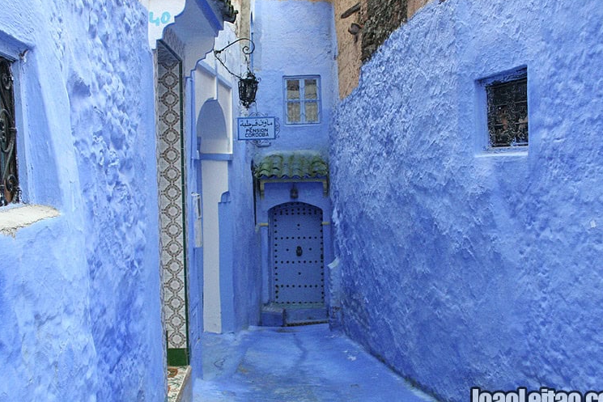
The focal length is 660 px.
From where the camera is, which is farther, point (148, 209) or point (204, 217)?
point (204, 217)

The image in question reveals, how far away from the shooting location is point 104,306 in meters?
3.17

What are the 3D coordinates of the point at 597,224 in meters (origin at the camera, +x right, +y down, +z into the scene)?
(1.53, 0.12, 3.47)

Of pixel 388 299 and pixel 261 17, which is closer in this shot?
pixel 388 299

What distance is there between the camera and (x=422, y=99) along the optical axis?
6.04m

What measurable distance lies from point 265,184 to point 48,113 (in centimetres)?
982

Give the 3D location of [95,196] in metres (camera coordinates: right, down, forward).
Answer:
(-0.97, -0.02, 3.12)

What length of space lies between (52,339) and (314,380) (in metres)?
5.51

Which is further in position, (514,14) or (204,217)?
(204,217)

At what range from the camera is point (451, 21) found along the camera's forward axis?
5.27 meters

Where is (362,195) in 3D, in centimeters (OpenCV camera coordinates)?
(78, -7, 853)

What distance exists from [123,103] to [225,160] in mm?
5850

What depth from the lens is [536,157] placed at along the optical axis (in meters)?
4.04

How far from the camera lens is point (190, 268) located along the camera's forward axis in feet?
19.9

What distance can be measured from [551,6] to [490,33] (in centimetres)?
80

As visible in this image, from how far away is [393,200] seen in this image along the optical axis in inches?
275

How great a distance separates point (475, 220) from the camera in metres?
4.92

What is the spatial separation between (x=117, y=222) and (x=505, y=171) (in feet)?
8.33

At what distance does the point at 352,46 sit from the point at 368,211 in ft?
8.70

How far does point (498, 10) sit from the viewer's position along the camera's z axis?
446 cm

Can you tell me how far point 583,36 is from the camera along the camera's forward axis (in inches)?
138

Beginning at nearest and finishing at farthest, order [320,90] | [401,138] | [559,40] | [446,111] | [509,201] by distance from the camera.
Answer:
1. [559,40]
2. [509,201]
3. [446,111]
4. [401,138]
5. [320,90]

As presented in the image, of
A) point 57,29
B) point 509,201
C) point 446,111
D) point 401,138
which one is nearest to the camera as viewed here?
point 57,29
